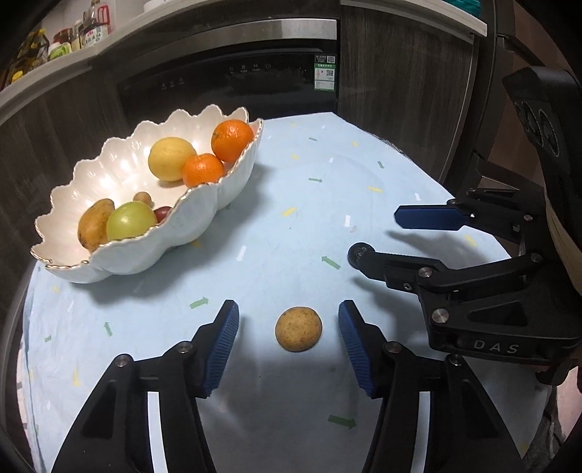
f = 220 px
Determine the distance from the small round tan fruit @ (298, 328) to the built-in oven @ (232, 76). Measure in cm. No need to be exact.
51 centimetres or so.
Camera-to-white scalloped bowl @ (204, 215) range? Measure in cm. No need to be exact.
The depth is 14 centimetres.
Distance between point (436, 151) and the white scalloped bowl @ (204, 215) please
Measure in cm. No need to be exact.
About 57 centimetres apart.
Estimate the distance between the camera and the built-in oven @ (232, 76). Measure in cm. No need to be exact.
Depth: 37 centimetres.
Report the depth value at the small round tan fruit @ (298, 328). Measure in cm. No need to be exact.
11 centimetres from the camera.
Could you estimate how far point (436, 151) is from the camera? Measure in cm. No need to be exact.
The depth is 44 centimetres.
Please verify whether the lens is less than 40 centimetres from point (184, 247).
Yes
